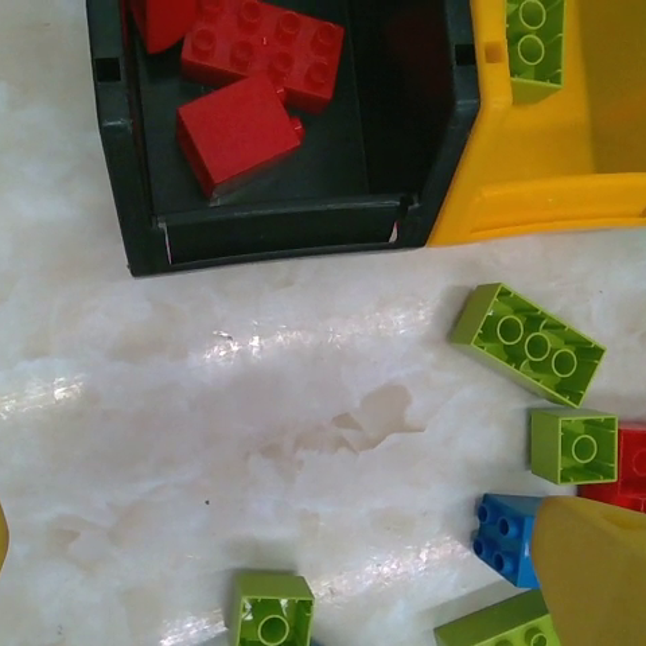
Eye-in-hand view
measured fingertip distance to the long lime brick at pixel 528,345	20.0 centimetres
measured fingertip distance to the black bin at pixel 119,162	11.6 centimetres
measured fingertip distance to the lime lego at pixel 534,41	24.6 centimetres
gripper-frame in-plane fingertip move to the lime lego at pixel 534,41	11.9 centimetres to the right, 8.4 centimetres up
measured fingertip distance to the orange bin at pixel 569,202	19.9 centimetres
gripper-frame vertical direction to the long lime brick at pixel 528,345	down
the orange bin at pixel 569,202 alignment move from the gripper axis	12.6 centimetres to the right, 2.2 centimetres up
